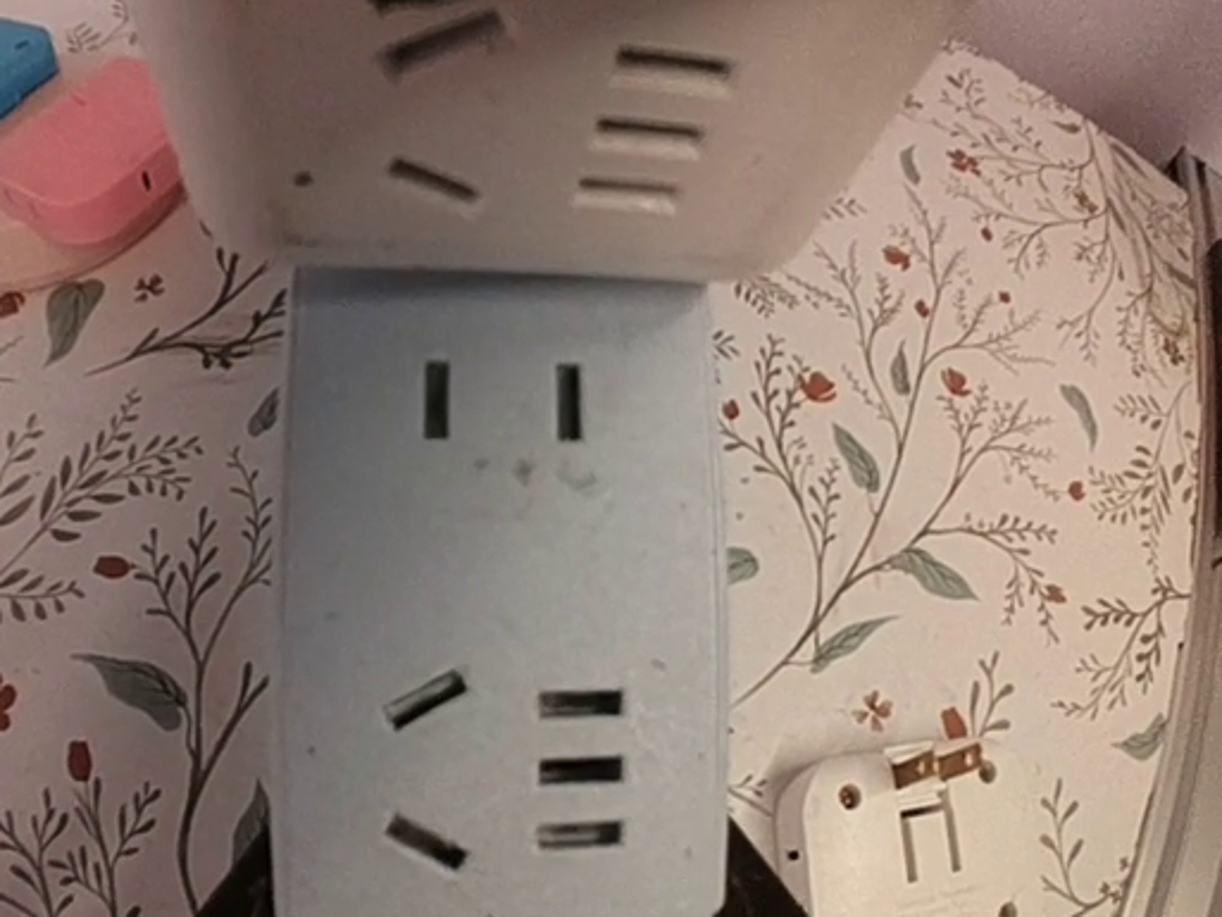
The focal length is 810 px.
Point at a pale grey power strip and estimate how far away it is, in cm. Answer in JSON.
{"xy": [499, 682], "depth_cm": 7.2}
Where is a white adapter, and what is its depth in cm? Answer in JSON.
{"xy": [906, 841], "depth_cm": 15.1}
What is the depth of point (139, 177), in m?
0.200
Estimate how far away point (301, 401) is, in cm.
7.6
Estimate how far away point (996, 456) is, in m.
0.229
